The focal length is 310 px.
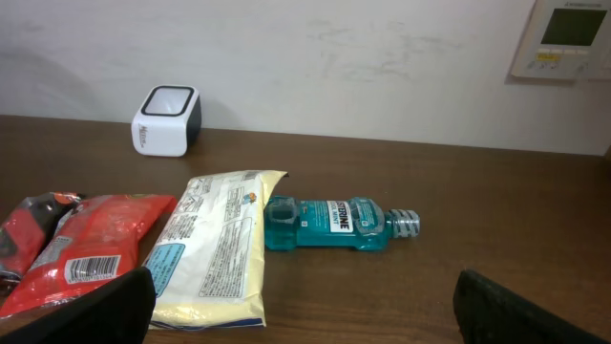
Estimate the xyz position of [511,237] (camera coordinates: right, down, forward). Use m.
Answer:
(0.258, 0.082, 0.380)

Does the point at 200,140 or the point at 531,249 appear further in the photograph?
the point at 200,140

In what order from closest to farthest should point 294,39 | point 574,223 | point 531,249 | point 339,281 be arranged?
point 339,281 → point 531,249 → point 574,223 → point 294,39

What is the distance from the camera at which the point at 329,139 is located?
24.05 inches

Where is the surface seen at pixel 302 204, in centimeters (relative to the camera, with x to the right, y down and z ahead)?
(-0.1, 3.8, 36.0)

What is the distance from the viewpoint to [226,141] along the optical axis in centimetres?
58.4

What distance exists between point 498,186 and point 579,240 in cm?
12.7

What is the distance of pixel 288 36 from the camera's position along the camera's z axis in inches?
21.40

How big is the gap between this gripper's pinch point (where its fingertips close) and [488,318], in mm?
50

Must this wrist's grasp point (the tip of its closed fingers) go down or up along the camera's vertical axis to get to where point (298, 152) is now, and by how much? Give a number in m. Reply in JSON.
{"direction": "up", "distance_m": 0.068}

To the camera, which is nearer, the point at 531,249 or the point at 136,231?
the point at 136,231

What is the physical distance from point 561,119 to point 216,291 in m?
0.681

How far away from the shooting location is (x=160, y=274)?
26.8 centimetres

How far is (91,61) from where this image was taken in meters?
0.590

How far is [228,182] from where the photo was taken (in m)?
0.364

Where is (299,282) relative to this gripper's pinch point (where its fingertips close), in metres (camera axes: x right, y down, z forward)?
(-0.003, 0.075, 0.210)

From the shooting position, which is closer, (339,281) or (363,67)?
(339,281)

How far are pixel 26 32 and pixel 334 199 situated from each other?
2.123ft

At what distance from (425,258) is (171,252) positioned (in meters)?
0.265

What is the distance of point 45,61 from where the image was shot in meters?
0.596

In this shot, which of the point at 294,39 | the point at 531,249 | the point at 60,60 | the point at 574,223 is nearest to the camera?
the point at 531,249

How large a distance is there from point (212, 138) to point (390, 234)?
39.0 cm

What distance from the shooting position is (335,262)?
330 mm

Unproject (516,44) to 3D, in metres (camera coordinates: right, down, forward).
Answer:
(0.365, -0.216, 0.525)

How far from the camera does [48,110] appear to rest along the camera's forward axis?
0.647m

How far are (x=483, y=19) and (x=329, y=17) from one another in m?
0.255

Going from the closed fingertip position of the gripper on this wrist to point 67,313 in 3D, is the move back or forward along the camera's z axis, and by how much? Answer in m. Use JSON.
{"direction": "back", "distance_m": 0.031}
